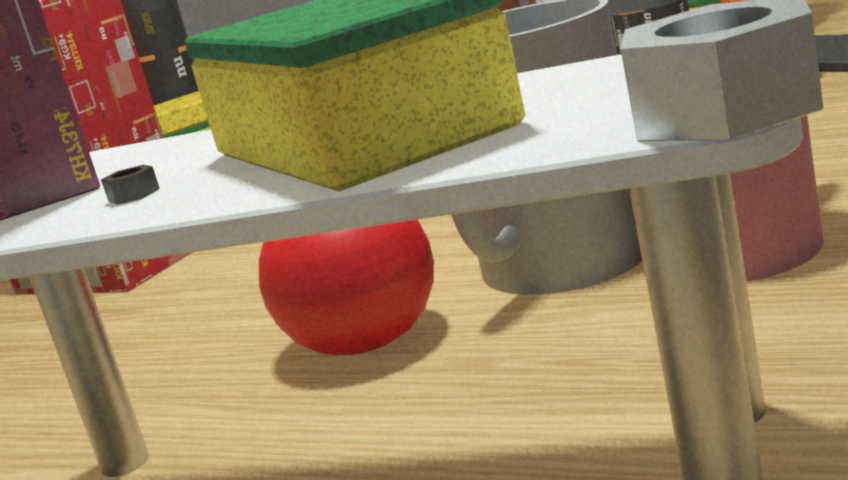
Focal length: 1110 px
Camera-wise, the sponge at column 357, row 85 or the nut at column 722, row 70, which is closer?
The nut.
what is distance of point column 339, row 114 to the camera
A rough figure will do.
The camera is 253 mm from point column 339, row 114.
how far apart the sponge at column 357, row 85 and the nut at column 722, row 70
A rough figure will do.
Close to 81 mm.
